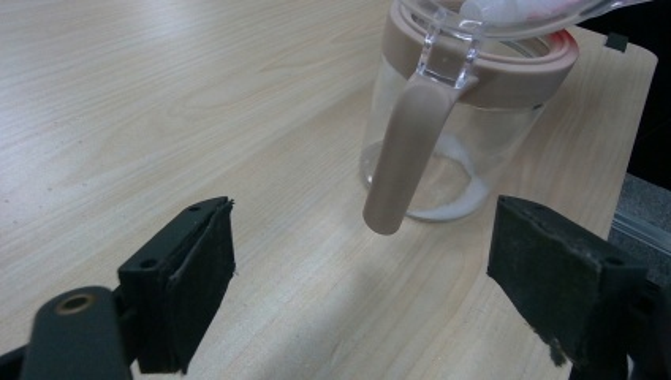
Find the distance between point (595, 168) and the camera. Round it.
0.23 metres

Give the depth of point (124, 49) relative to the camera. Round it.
0.27 metres

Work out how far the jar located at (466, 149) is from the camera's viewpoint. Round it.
0.15 metres

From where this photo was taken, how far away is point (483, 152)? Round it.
0.15 metres

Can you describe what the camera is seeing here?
A clear container with a beige handle and a beige rim stands on a light wood-grain surface, with its clear lid tilted up at the top edge of the photo. There is something white at the bottom of the container. Dark gripper jaws reach in from the lower left and lower right.

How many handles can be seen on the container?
One handle can be seen on the container.

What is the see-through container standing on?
A light wood-grain tabletop

